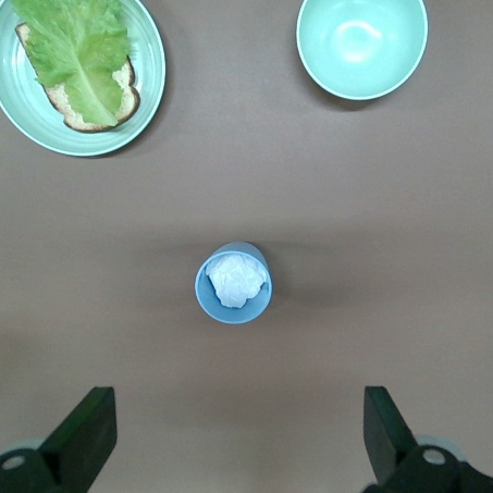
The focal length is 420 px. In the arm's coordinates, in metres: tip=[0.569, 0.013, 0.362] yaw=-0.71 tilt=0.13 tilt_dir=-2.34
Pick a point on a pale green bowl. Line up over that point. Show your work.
Pale green bowl: at (362, 29)
Where the gripper would land: (261, 221)
Error right in the picture ≈ 0.116 m
Error up in the picture ≈ 0.217 m
Picture right, in the arm's axes = (cos(yaw), sin(yaw)) = (cos(-0.71), sin(-0.71)) = (0.758, -0.652)
Picture up, in the arm's axes = (-sin(yaw), cos(yaw)) = (0.652, 0.758)
Move = error right × picture right + error up × picture up = 0.116 × (0.758, -0.652) + 0.217 × (0.652, 0.758) = (0.229, 0.089) m
Target = tip + move = (0.569, 0.013) + (0.229, 0.089) = (0.798, 0.102) m
Length of the move = √(0.229² + 0.089²) = 0.246 m
Lined up to begin with (within 0.02 m)? 0.246 ≥ 0.02, so no
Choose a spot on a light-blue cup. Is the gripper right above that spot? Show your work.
Light-blue cup: at (232, 316)
Where the gripper would land: (261, 221)
Error right in the picture ≈ -0.032 m
Error up in the picture ≈ -0.087 m
Picture right, in the arm's axes = (cos(yaw), sin(yaw)) = (cos(-0.71), sin(-0.71)) = (0.758, -0.652)
Picture up, in the arm's axes = (-sin(yaw), cos(yaw)) = (0.652, 0.758)
Move = error right × picture right + error up × picture up = -0.032 × (0.758, -0.652) + (-0.087) × (0.652, 0.758) = (-0.081, -0.045) m
Target = tip + move = (0.569, 0.013) + (-0.081, -0.045) = (0.488, -0.032) m
Length of the move = √((-0.081)² + (-0.045)²) = 0.093 m
Lined up (within 0.02 m)? 0.093 ≥ 0.02, so no
